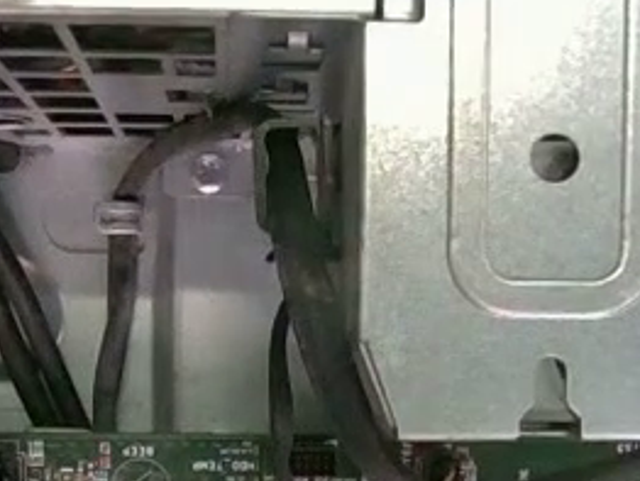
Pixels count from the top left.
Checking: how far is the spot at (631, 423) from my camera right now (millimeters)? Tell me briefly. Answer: In camera coordinates, the spot at (631, 423) has a depth of 124 mm.
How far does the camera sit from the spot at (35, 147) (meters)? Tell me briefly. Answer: The z-distance from the camera to the spot at (35, 147) is 0.22 m.
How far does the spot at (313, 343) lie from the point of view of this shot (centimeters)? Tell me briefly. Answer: The spot at (313, 343) lies at roughly 13 cm from the camera.
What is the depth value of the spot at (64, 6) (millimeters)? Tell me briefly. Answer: The spot at (64, 6) has a depth from the camera of 125 mm.
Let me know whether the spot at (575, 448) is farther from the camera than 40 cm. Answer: no
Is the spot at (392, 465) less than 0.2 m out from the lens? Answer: yes
